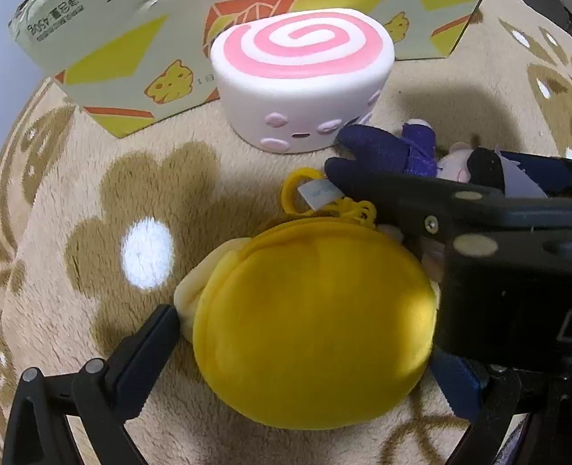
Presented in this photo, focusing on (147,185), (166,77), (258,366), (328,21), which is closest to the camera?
(258,366)

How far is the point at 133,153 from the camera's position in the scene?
0.138 metres

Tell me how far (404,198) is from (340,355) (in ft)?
0.162

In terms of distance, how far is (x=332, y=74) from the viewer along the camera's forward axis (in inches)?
3.34

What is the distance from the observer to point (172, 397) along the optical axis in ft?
0.341

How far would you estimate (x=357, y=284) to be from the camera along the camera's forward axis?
0.074 meters

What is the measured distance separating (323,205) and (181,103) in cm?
10.3

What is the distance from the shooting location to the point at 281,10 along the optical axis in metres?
0.092

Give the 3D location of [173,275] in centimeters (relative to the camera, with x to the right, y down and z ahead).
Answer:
(-5.3, 2.0, 12.0)

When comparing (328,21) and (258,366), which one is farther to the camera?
(328,21)

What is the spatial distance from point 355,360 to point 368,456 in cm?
7.9

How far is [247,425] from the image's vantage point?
101 millimetres

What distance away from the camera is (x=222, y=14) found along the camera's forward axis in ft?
0.284

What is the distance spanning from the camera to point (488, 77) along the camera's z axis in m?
0.141

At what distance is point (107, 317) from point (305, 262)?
110mm

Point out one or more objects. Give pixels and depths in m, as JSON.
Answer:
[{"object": "yellow plush", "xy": [312, 329], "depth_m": 0.071}]

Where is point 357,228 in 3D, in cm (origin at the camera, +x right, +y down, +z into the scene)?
(2.2, -0.1, 8.3)

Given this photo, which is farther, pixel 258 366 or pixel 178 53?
pixel 178 53
